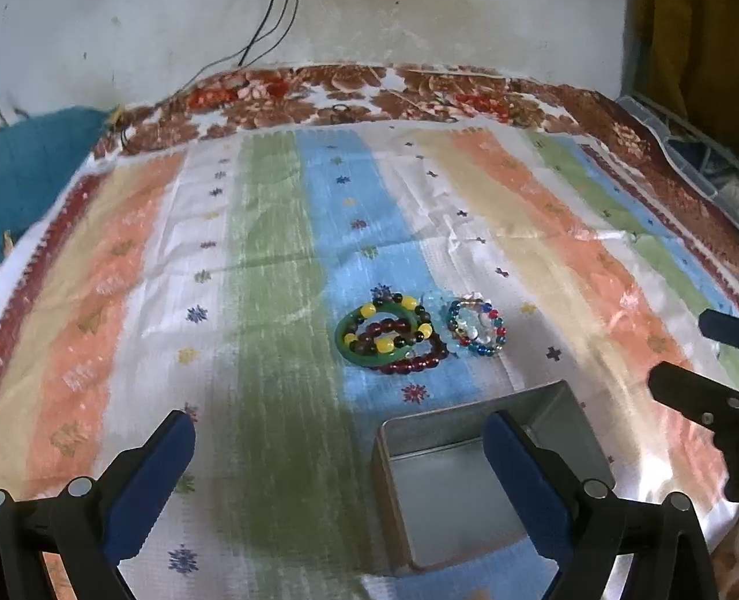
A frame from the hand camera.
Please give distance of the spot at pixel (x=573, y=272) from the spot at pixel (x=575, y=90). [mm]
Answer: roughly 946 millimeters
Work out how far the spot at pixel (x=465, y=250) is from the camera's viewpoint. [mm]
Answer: roughly 406 millimeters
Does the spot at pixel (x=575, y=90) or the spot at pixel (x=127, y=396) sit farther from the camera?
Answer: the spot at pixel (x=575, y=90)
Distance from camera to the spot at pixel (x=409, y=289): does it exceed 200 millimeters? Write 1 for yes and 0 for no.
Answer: 1
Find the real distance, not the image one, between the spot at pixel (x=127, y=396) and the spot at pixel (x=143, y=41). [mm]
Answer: roughly 949 millimeters
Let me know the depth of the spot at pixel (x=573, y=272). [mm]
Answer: roughly 398 millimeters
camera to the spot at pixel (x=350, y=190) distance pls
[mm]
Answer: roughly 492 millimeters
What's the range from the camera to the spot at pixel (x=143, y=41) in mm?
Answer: roughly 612 millimeters
